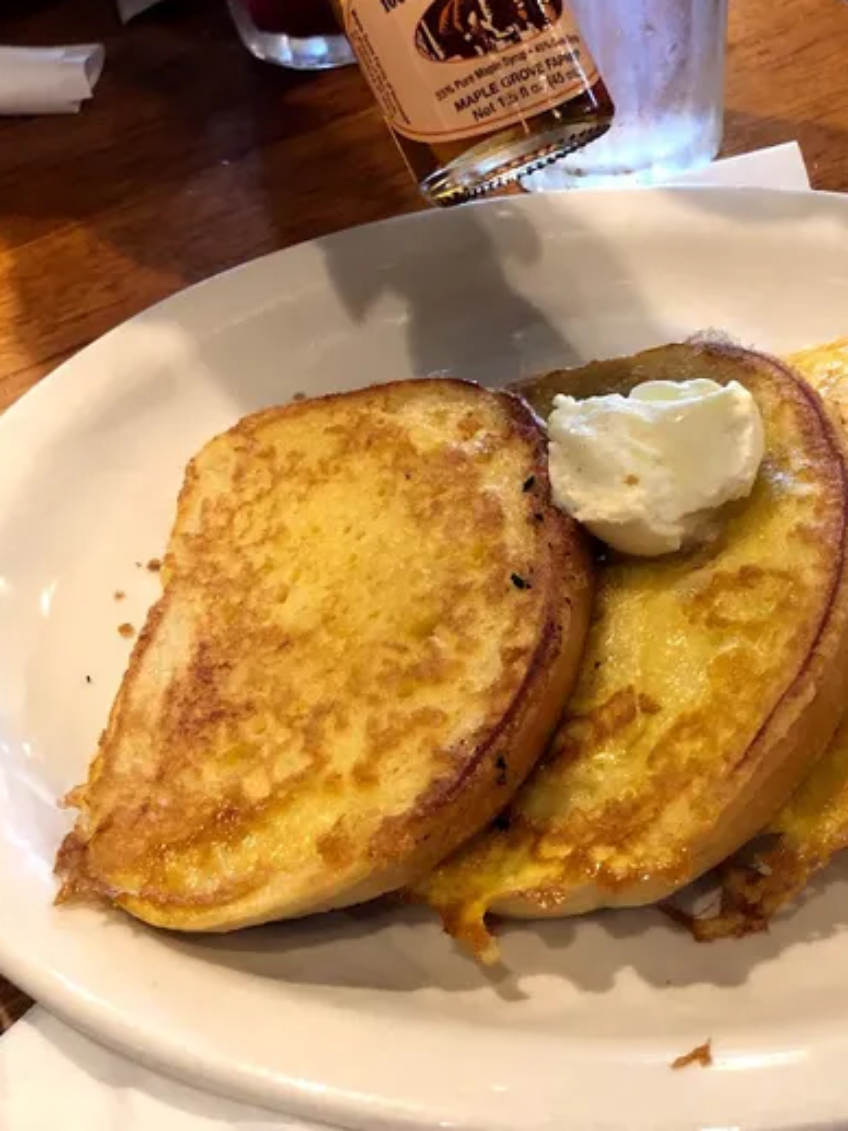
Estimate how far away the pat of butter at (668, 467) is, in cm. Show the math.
Endpoints: (548, 467), (760, 467)
Physical span: about 4.3 cm
Apparent span = 760 - 548 = 212 px
Focal length: about 1490 px
Distance from the camera = focal length * physical span / apparent span = 1490 * 4.3 / 212 = 30.2 cm
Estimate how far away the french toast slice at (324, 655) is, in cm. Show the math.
Endpoints: (324, 395), (324, 911)
Physical span: about 10.5 cm
Apparent span = 911 - 395 = 516 px
Distance from the camera = focal length * physical span / apparent span = 1490 * 10.5 / 516 = 30.3 cm
